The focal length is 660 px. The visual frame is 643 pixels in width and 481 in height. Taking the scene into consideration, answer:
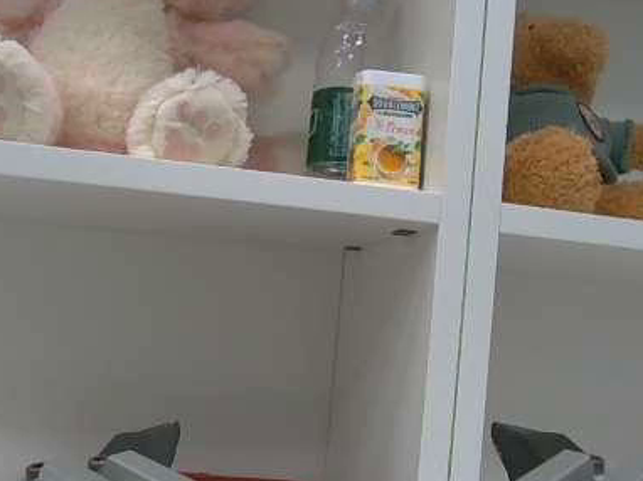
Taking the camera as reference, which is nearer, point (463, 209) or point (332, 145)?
point (463, 209)

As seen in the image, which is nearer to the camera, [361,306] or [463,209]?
[463,209]

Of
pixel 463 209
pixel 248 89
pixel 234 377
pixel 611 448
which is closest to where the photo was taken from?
pixel 463 209

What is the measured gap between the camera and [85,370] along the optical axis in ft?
1.841

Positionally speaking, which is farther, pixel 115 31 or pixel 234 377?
pixel 234 377

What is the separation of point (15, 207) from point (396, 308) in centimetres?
28.2

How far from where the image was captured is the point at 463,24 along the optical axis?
399 millimetres

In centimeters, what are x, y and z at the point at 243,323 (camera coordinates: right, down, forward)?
(-7.1, 7.6, 59.2)

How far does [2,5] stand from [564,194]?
1.297ft

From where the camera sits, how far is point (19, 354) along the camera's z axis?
1.809ft

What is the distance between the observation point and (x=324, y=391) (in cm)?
60.3

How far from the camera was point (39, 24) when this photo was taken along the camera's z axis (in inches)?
18.44

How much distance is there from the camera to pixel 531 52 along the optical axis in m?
0.563

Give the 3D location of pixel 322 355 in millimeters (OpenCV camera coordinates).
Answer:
(1, 107, 605)

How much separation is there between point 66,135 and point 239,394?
0.275 meters

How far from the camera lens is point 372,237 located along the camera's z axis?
475 millimetres

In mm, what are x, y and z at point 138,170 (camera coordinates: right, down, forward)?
(-98, -37, 352)

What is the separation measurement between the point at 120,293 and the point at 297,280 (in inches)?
6.22

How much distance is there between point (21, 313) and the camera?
0.554 metres

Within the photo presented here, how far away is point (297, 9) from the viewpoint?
2.042ft

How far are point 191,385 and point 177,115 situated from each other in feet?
0.932

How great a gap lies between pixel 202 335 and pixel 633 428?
1.450 feet

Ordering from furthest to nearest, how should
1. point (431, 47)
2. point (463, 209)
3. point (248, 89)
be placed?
point (248, 89) > point (431, 47) > point (463, 209)
